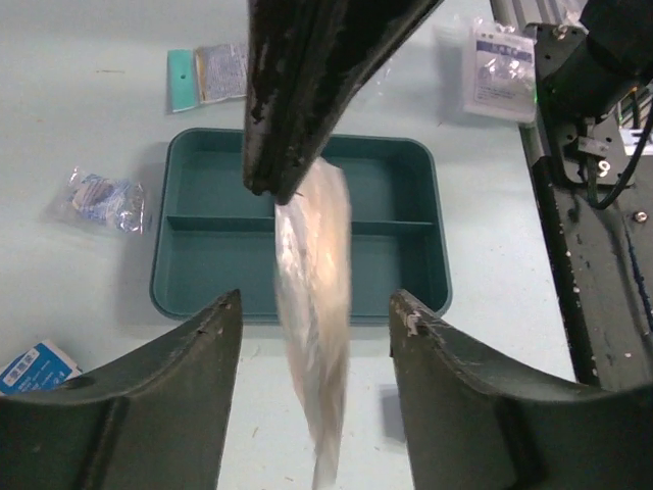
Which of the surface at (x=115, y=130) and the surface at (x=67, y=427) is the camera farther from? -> The surface at (x=115, y=130)
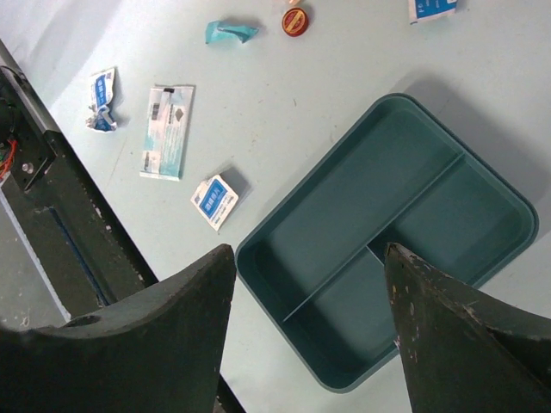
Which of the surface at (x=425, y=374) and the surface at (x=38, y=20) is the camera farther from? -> The surface at (x=38, y=20)
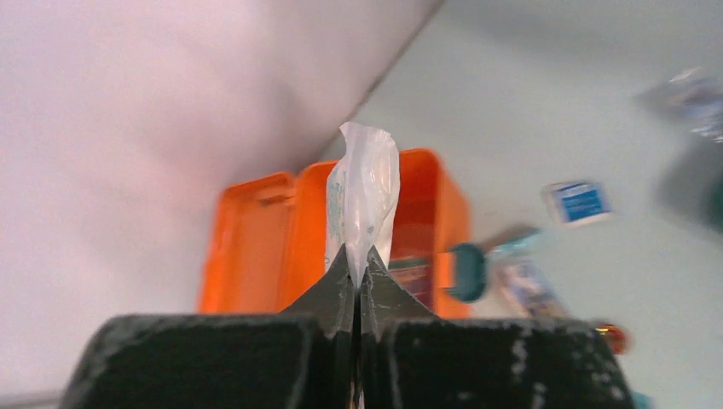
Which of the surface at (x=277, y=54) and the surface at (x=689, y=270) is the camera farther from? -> The surface at (x=277, y=54)
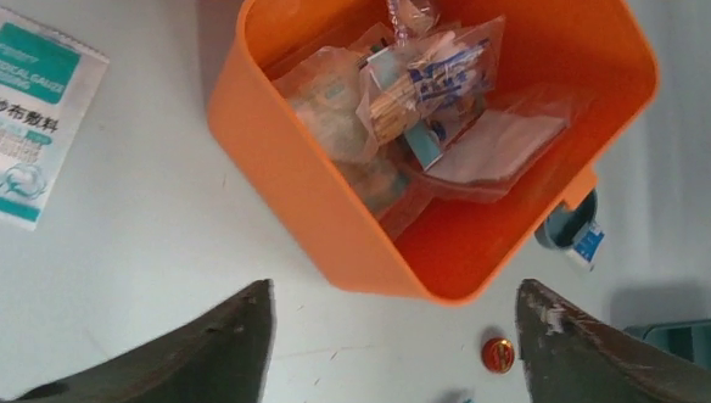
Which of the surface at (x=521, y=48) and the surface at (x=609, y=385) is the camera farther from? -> The surface at (x=521, y=48)
